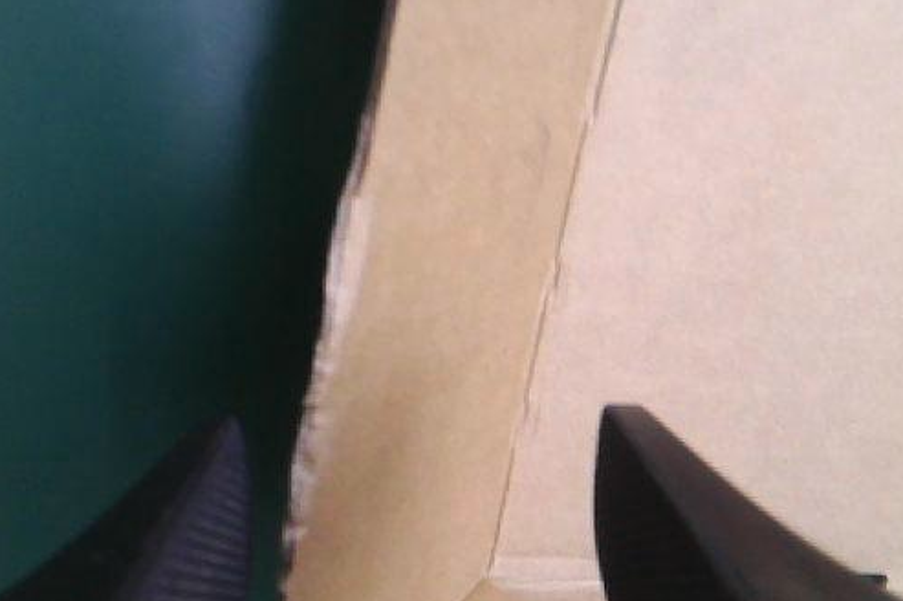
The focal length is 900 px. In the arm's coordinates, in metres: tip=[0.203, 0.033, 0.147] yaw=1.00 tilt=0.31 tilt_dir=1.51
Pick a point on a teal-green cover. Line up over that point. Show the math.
Teal-green cover: at (19, 121)
Spot straight below the gripper: (382, 412)
Error right in the picture ≈ -0.055 m
Error up in the picture ≈ 0.043 m
Picture right, in the arm's axes = (cos(yaw), sin(yaw)) = (cos(1.00), sin(1.00)) = (0.540, 0.841)
Picture up, in the arm's axes = (-sin(yaw), cos(yaw)) = (-0.841, 0.540)
Move = error right × picture right + error up × picture up = -0.055 × (0.540, 0.841) + 0.043 × (-0.841, 0.540) = (-0.066, -0.023) m
Target = tip + move = (0.203, 0.033) + (-0.066, -0.023) = (0.137, 0.010) m
Length of the move = √((-0.066)² + (-0.023)²) = 0.070 m
Lined up before moving (within 0.02 m)? 0.070 ≥ 0.02, so no
